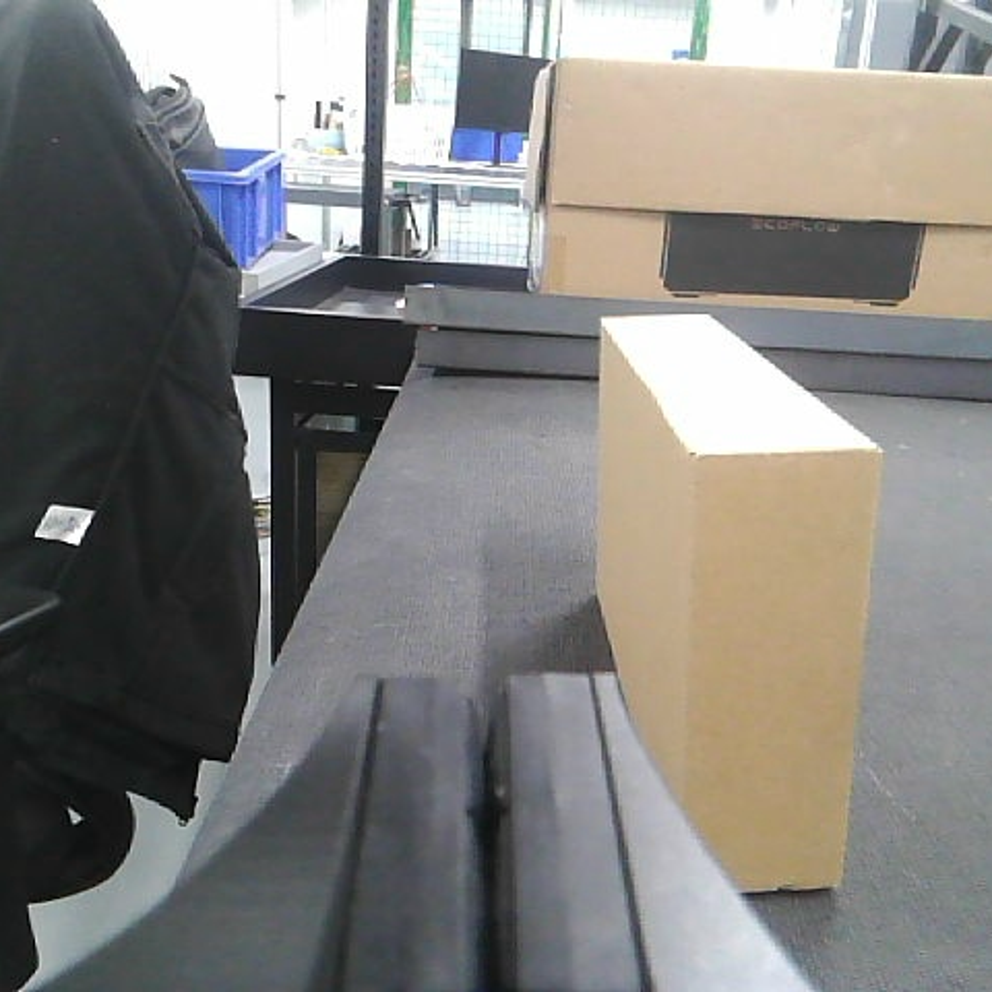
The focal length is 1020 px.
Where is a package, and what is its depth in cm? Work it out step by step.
Location: (767, 187)
Endpoints: (788, 305), (799, 72)
Span in pixels = sqrt((799 - 788)**2 + (305 - 72)**2) = 233 px
Physical span ~ 21.2 cm
Depth = focal length * physical span / span in pixels = 1020 * 21.2 / 233 = 92.8 cm
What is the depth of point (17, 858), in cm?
79.3
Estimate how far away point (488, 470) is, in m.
0.738
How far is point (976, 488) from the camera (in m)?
0.739
